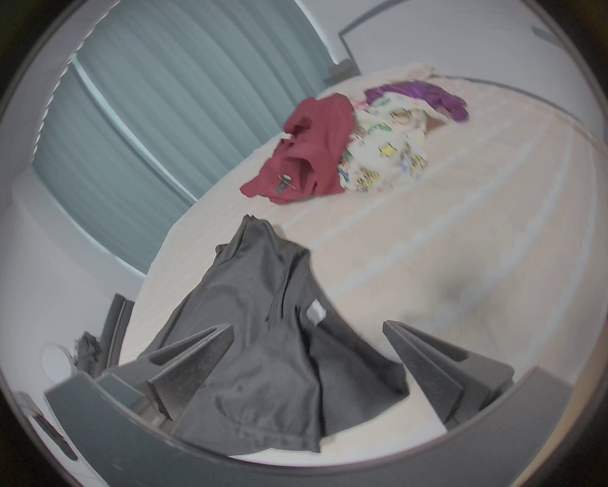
Question: Is the gap between the camera and the surface at (x=253, y=191) smaller than 200mm?
Answer: No.

Question: From the surface at (x=191, y=127), how far is the surface at (x=406, y=277)? Use a full sentence.
Answer: Going straight from the surface at (x=191, y=127) to the surface at (x=406, y=277) covers 1743mm.

Question: If I drew a straight line from the surface at (x=253, y=191) to the surface at (x=205, y=282), how long would it be? Use a full sentence.
Answer: Between the surface at (x=253, y=191) and the surface at (x=205, y=282), the distance is 273mm.

Question: What distance separates the surface at (x=191, y=127) from the camera? Use a full sentence.
Answer: Seen from the camera, the surface at (x=191, y=127) lies at a depth of 1052mm.

Question: Camera-wise, the surface at (x=212, y=162) or the surface at (x=205, y=282), which is closer? Use a full sentence.
Answer: Of the surface at (x=212, y=162) and the surface at (x=205, y=282), the camera is closer to the surface at (x=205, y=282).

